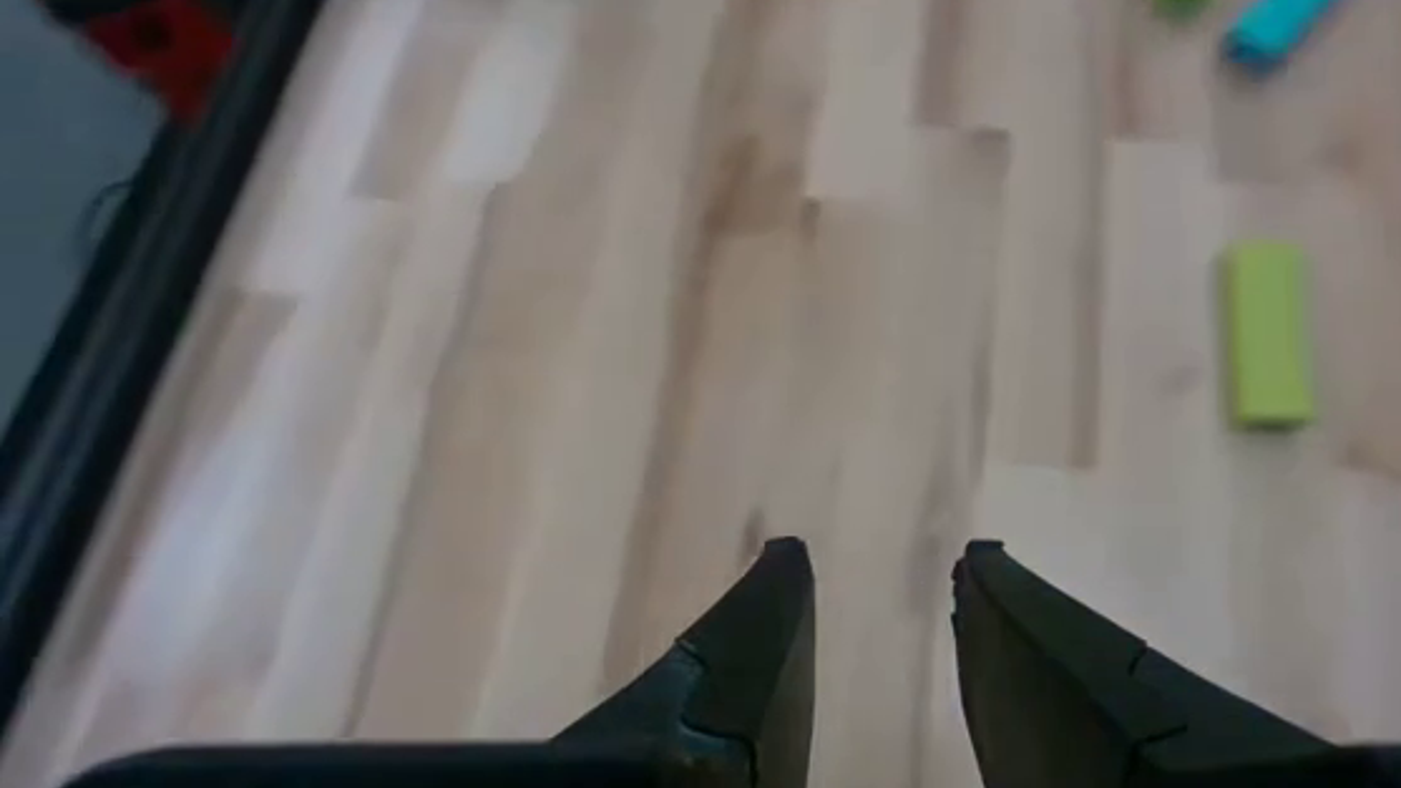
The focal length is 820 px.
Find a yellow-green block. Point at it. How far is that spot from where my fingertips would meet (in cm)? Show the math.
Where the fingertips would meet: at (887, 576), depth ≈ 11.0 cm
Yellow-green block: at (1266, 265), depth ≈ 31.9 cm
Ahead = object depth − fingertip depth = 31.9 − 11.0 = 20.9 cm
Right of the fingertips ≈ 16.9 cm
Down from the fingertips ≈ -8.5 cm
Total distance = √(ahead² + right² + down²) = √(20.9² + 16.9² + (-8.5)²) = 28.2 cm
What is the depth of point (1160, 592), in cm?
29.6
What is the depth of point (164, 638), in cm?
32.3
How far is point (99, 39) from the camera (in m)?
1.214
